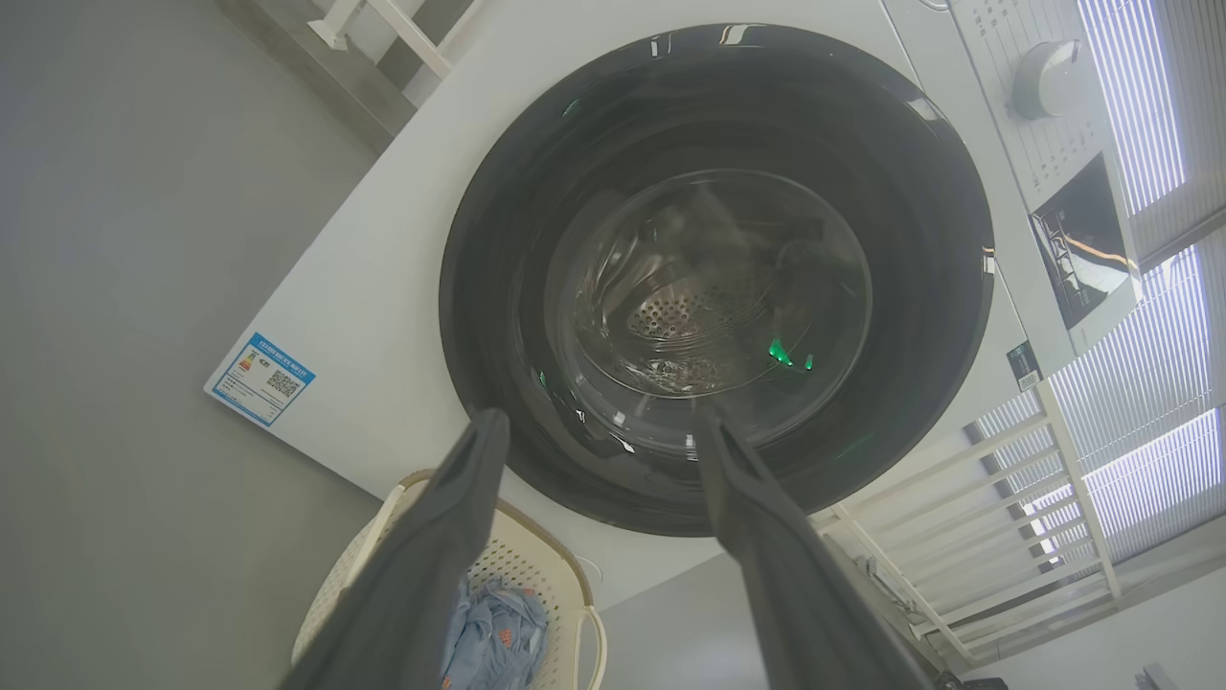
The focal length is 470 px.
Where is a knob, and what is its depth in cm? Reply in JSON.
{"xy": [1049, 82], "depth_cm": 32.2}
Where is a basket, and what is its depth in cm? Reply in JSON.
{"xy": [525, 557], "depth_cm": 58.5}
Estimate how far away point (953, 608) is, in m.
1.936
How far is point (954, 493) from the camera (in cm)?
161.1
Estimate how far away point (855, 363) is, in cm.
44.3
